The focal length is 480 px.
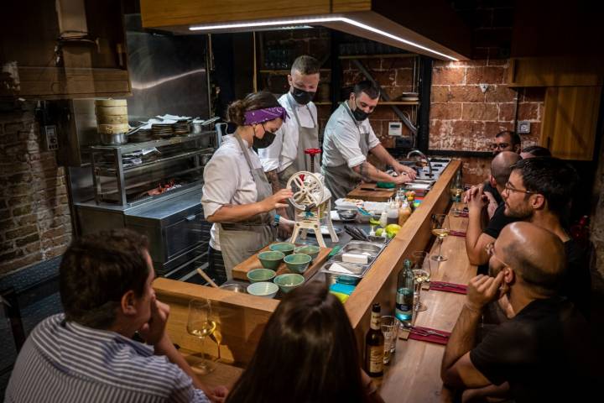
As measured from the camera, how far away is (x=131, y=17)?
16.7 ft

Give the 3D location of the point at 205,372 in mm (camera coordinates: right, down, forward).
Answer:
(-399, 702, 1963)

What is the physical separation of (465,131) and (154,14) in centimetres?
534

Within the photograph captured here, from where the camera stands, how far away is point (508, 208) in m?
2.81

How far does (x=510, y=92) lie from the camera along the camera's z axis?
6051 mm

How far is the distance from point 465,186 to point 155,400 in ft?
18.8

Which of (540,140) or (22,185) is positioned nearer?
(22,185)

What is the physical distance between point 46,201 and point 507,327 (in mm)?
4108

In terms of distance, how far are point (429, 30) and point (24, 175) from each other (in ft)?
11.9

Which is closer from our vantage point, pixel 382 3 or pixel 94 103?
pixel 382 3

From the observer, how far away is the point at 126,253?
1.44m

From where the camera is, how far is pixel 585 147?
18.5ft

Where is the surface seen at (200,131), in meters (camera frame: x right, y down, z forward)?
(-1.15, -0.79, 5.39)

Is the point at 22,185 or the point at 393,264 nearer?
the point at 393,264

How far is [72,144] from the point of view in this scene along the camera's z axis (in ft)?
14.5

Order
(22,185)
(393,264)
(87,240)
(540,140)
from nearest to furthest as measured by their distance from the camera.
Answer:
(87,240) → (393,264) → (22,185) → (540,140)

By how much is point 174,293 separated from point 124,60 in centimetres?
198

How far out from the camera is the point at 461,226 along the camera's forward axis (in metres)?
3.99

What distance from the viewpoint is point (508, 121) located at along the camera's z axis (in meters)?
6.12

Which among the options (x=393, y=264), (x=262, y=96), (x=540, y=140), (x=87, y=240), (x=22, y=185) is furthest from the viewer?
(x=540, y=140)

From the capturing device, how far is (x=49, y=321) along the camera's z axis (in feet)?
4.68

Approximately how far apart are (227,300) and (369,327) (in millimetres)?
615

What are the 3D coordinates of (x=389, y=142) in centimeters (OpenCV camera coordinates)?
(124, -83, 672)
